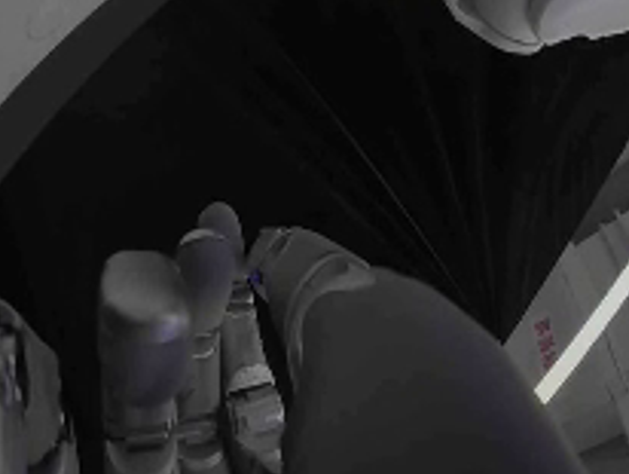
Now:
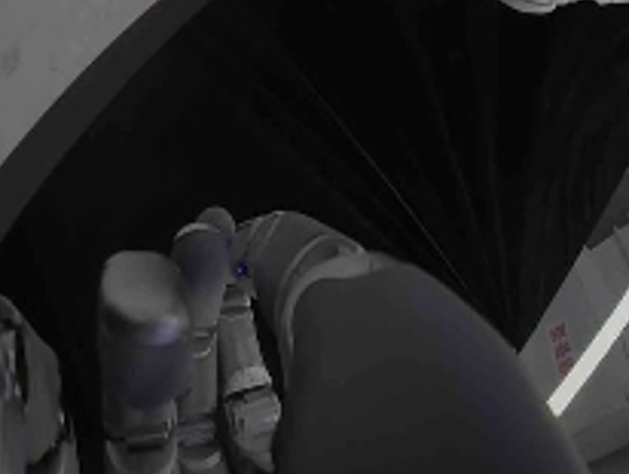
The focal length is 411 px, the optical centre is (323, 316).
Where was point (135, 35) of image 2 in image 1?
[117, 7]
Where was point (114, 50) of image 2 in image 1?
[94, 21]
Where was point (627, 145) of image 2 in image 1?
[615, 142]
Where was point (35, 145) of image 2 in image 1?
[11, 116]
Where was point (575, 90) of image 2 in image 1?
[564, 83]
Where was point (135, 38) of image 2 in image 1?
[117, 10]
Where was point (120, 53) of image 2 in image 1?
[101, 25]
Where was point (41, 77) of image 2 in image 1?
[16, 45]
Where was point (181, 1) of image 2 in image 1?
out of view
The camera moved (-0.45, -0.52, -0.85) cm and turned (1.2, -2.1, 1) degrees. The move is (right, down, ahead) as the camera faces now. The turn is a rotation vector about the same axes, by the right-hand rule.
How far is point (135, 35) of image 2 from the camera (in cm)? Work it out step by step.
Match in image 1: (117, 7)
Lens distortion: too large to triangulate
Estimated depth: about 33.4 cm
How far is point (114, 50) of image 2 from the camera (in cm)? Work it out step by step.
Match in image 1: (94, 21)
Lens distortion: too large to triangulate
Estimated depth: about 30.8 cm
